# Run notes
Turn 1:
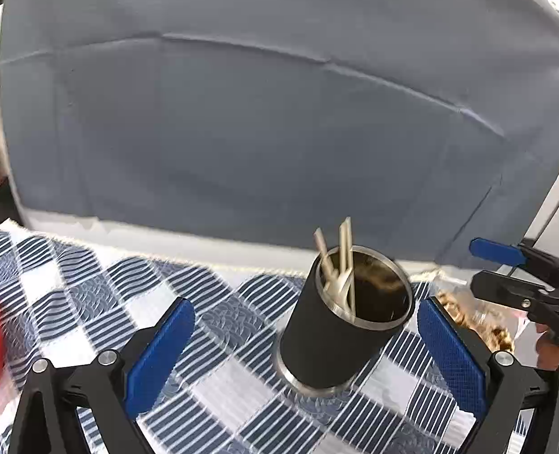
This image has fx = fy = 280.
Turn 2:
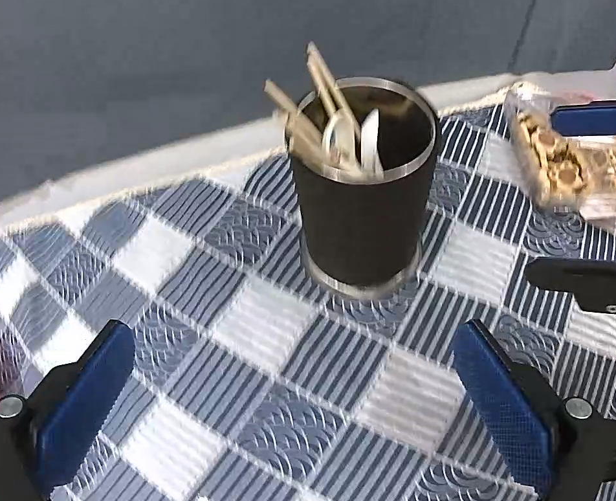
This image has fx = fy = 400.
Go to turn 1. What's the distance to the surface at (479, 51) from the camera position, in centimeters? 25.8
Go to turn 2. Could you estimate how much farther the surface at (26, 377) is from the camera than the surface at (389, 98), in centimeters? 6.8
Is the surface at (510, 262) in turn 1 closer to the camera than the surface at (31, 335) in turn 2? Yes
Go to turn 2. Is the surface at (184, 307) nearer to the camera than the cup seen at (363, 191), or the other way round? cup seen at (363, 191)
